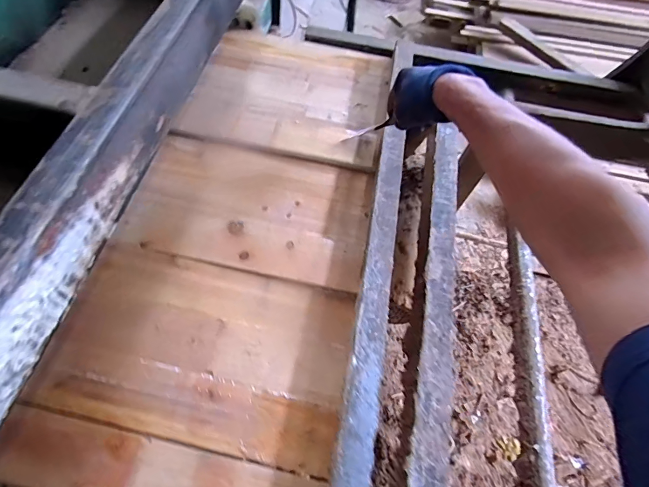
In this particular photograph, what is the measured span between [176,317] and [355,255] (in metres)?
0.27

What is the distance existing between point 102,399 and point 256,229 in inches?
11.80

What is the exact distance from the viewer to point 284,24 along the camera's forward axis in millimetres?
2351

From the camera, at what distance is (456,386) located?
52.20 inches

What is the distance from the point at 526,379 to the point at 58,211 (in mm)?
621

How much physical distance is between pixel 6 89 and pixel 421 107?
49.9 centimetres

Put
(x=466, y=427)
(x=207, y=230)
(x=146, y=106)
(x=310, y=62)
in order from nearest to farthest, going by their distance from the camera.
1. (x=146, y=106)
2. (x=207, y=230)
3. (x=310, y=62)
4. (x=466, y=427)

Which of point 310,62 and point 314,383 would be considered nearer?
point 314,383

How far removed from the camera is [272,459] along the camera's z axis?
422 millimetres

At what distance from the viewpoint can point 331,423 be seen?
451 mm

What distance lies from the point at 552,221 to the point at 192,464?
1.439ft

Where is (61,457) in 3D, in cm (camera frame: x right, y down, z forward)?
(-30.2, 24.5, 39.8)

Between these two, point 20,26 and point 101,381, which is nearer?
point 101,381

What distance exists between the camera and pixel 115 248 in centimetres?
52.3

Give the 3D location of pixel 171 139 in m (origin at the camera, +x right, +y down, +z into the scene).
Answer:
(-0.274, -0.185, 0.633)

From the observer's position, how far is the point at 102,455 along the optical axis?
404 millimetres

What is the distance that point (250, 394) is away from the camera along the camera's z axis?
45.2 cm

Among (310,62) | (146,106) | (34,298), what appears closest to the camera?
(34,298)

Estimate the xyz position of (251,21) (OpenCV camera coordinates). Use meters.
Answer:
(-0.173, -0.518, 0.838)

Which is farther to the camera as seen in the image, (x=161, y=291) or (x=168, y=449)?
(x=161, y=291)

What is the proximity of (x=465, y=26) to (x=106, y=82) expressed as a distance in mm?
2636

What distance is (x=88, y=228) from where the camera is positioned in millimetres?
405

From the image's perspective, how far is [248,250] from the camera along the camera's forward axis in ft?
1.78
